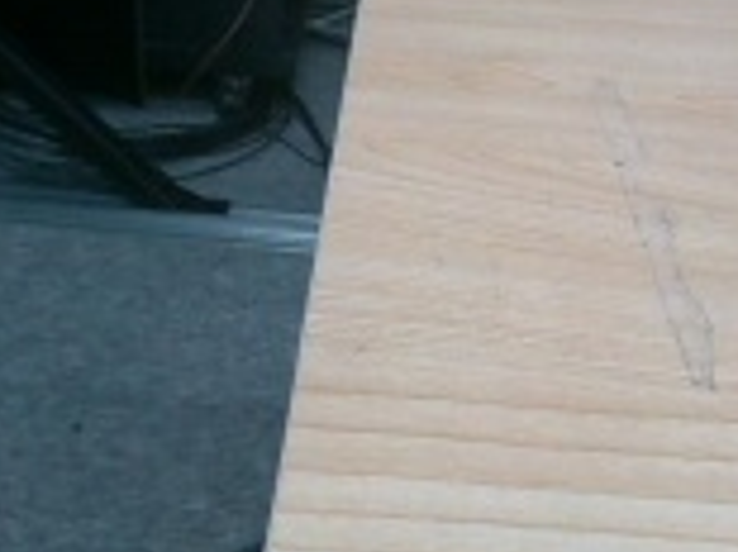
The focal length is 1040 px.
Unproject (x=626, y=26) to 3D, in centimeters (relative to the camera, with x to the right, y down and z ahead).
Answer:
(10.3, -10.1, 41.9)

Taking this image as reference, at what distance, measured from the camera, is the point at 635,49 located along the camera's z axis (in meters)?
0.402

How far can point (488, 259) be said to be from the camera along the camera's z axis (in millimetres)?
298

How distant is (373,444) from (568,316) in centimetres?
7.2

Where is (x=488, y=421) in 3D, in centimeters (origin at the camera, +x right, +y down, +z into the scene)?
(2.9, 3.5, 25.0)

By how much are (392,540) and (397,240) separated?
4.13 inches

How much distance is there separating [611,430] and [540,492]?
0.092 ft

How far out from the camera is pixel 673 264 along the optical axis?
0.989 feet

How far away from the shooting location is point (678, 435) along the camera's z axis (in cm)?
25.0

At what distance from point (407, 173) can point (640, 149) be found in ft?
0.265

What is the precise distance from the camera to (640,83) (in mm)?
381

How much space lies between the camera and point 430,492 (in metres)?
0.232

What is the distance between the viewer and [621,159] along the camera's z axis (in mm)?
342

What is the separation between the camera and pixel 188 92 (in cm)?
155.8

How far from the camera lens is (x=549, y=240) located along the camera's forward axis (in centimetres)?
30.6

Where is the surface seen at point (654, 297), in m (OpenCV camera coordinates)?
(0.079, 0.006, 0.289)
